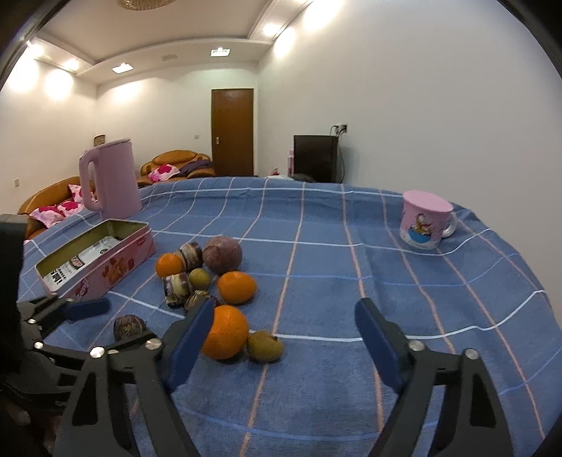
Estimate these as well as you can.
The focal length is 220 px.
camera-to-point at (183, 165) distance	335.2 cm
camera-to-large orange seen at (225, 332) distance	14.4 cm
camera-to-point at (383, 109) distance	111.0 cm
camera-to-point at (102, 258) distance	20.7 cm
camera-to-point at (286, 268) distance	28.1 cm
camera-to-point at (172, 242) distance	34.3 cm
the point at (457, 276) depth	24.8 cm
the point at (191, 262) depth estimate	26.3 cm
